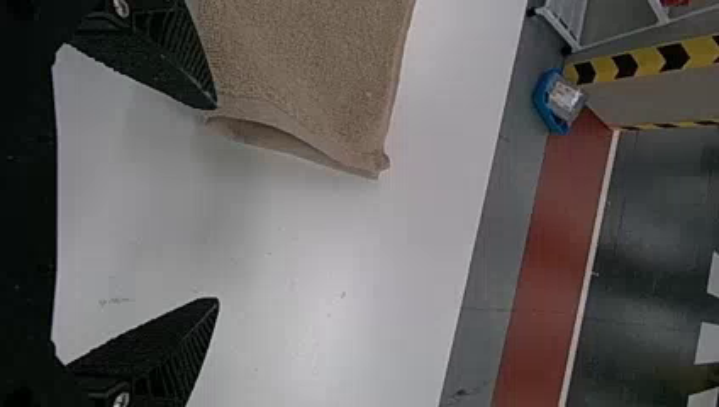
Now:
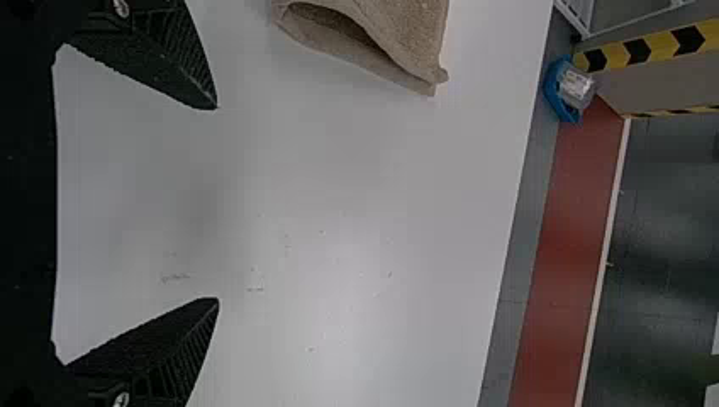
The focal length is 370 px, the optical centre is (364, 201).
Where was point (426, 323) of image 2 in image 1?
[381, 342]
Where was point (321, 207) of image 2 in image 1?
[271, 230]
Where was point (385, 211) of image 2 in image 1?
[339, 233]
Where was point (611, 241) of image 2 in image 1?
[597, 252]
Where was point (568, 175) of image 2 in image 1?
[556, 185]
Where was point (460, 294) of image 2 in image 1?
[418, 313]
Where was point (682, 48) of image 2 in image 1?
[668, 64]
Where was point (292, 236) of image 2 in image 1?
[239, 259]
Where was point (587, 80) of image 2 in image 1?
[576, 92]
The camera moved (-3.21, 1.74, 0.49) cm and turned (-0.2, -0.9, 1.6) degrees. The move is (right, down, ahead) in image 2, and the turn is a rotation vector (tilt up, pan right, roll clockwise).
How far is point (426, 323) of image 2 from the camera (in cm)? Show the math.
In image 1: (381, 342)
Lens distortion: small
Corrected for the turn = (381, 342) rotated by (0.2, 0.9, -1.6) degrees = (391, 340)
Parallax in x = 391 - 426 = -35 px
Pixels from centre = 391 - 364 = 27 px
Depth = (focal length * move right - pixels from centre * move ahead) / parallax = (370 * (-3.21) - 27 * 0.49) / (-35) = (-1187.7 - 13.23) / (-35) = -1200.93 / (-35) = 34.3 cm
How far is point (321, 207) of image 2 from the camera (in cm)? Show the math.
In image 1: (271, 230)
Lens distortion: small
Corrected for the turn = (271, 230) rotated by (0.2, 0.9, -1.6) degrees = (278, 231)
Parallax in x = 278 - 321 = -43 px
Pixels from centre = 278 - 364 = -86 px
Depth = (focal length * move right - pixels from centre * move ahead) / parallax = (370 * (-3.21) - (-86) * 0.49) / (-43) = (-1187.7 - (-42.14)) / (-43) = -1145.56 / (-43) = 26.6 cm
